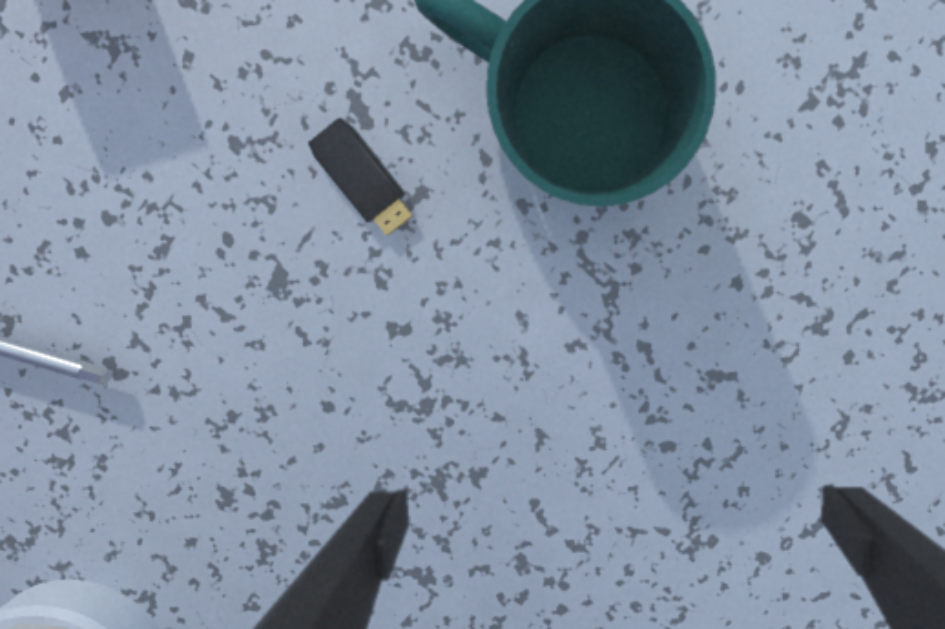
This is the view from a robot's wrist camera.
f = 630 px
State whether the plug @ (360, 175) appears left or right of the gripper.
Confirmed: left.
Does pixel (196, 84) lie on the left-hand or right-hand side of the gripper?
Should be left.
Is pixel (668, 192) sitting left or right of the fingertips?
I'm going with right.
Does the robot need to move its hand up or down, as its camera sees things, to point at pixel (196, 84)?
That's a move up.
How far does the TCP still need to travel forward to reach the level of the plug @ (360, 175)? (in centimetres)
About 16.4 centimetres along the axis.
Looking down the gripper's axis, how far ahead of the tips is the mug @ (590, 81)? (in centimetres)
16.9 centimetres from the fingertips.
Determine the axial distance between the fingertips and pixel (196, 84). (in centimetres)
Estimated 17.5 centimetres.
